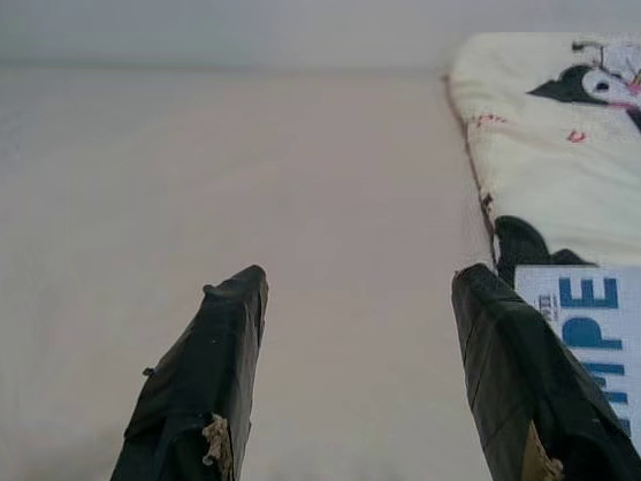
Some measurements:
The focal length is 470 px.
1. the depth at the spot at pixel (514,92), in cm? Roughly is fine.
67
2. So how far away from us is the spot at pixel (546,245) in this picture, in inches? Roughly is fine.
18
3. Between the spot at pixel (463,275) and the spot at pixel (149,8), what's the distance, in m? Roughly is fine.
0.94
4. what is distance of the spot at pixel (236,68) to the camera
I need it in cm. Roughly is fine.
91
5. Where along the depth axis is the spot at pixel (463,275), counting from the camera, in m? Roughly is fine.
0.10
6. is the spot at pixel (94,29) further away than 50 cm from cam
Yep
